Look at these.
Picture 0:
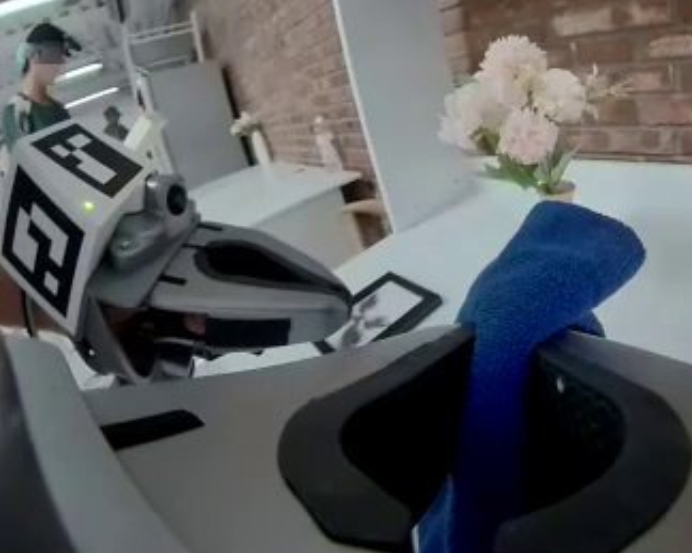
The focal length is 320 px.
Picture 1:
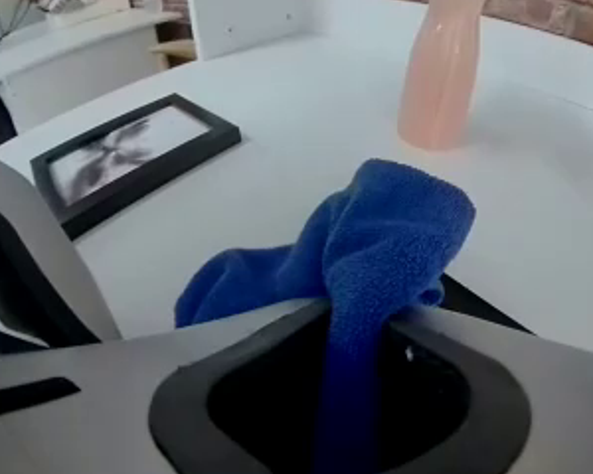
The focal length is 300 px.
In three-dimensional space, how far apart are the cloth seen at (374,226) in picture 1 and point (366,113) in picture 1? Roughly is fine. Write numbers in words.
nineteen centimetres
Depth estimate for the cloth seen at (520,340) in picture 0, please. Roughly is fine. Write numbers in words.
nine centimetres
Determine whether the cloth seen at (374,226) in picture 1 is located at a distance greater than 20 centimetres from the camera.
no
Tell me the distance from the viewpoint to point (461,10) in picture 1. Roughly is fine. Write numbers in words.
thirteen centimetres
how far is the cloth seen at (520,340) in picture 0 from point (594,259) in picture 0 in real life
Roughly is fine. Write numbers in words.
four centimetres
